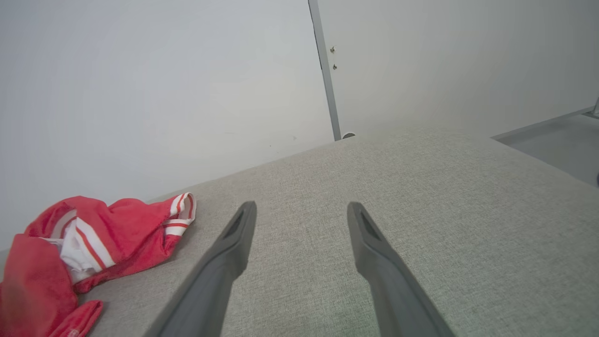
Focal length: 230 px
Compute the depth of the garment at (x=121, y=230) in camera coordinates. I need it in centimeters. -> Around 22.0 centimeters
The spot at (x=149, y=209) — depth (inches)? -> Around 9.4 inches
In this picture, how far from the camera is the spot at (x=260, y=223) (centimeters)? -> Around 24.7 centimeters
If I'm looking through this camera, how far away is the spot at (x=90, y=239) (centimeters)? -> Around 21.0 centimeters
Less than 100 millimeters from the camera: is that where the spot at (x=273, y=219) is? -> No
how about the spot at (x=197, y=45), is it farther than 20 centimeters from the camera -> Yes
